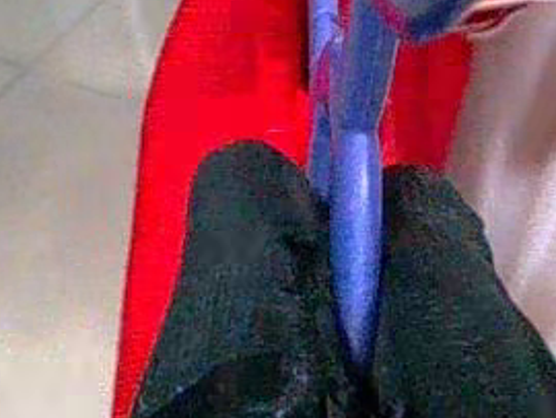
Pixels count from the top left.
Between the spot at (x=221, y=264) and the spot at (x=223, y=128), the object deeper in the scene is the spot at (x=223, y=128).
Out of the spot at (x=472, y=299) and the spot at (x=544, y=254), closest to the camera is the spot at (x=472, y=299).
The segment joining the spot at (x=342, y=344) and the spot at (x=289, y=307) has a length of 0.6 centimetres.
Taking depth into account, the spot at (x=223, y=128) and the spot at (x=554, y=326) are 58.2 centimetres apart.
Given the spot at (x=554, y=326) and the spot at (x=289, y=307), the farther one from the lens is the spot at (x=554, y=326).
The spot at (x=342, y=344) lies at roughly 6.8 centimetres from the camera.
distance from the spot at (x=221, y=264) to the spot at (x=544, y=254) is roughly 61.5 centimetres
